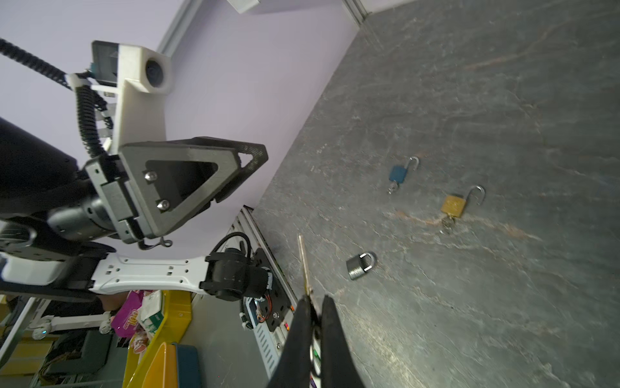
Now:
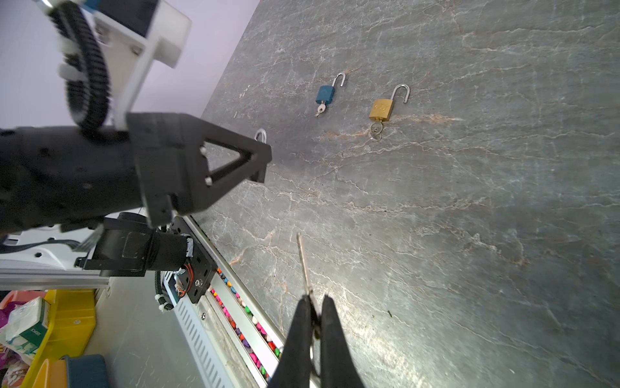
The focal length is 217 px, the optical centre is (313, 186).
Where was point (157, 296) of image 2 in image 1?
[241, 314]
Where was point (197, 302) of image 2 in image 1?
[273, 331]
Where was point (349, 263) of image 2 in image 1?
[413, 345]
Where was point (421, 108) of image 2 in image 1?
[496, 215]
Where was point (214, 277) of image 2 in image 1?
[288, 313]
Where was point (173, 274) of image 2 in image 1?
[255, 299]
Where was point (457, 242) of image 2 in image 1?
[526, 366]
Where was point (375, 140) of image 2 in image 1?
[445, 233]
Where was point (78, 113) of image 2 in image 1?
moved
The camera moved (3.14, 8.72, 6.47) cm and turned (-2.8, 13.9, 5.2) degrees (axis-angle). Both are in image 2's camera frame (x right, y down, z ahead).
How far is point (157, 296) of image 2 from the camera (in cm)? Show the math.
In image 1: (241, 314)
Lens distortion: small, but non-square pixels can throw off triangulation
Depth ≈ 42.7 cm
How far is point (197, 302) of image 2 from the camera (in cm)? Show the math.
In image 1: (273, 331)
Lens distortion: small, but non-square pixels can throw off triangulation
Depth ≈ 36.7 cm
